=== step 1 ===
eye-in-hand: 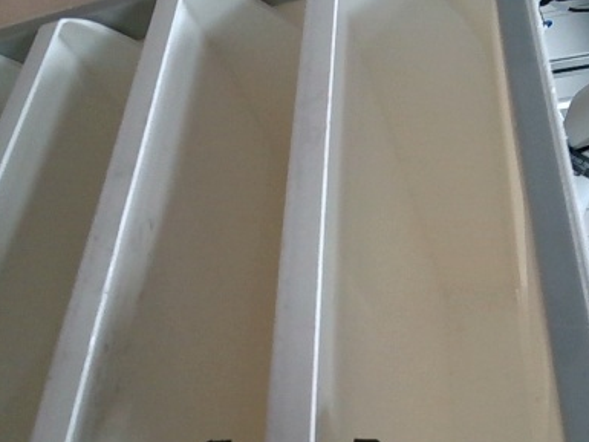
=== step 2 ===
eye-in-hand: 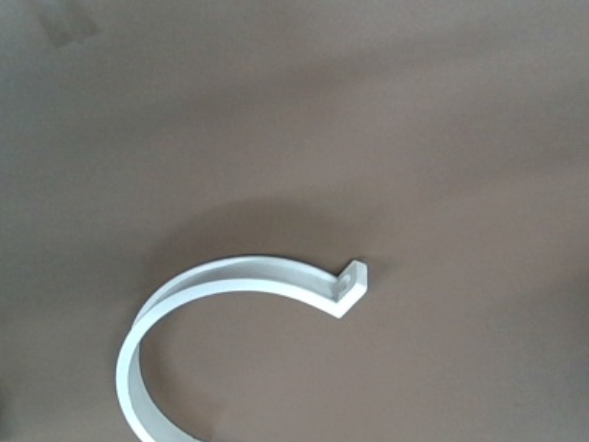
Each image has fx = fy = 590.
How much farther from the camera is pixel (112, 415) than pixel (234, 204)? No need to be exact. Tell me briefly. Roughly 7 centimetres farther from the camera.
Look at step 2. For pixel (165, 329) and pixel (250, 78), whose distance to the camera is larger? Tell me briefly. Pixel (165, 329) is more distant.
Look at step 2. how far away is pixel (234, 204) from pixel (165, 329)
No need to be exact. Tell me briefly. It's about 9 centimetres.
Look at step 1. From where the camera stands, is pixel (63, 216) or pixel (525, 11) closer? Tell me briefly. Pixel (525, 11) is closer.
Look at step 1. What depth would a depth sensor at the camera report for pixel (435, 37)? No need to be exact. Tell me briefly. The depth is 23 centimetres.
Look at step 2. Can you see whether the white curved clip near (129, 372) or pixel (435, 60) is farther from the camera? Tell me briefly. The white curved clip near (129, 372) is more distant.
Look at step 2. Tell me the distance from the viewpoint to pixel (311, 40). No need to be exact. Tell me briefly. 28 centimetres.
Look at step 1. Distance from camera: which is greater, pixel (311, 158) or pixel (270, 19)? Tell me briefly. Pixel (270, 19) is further.
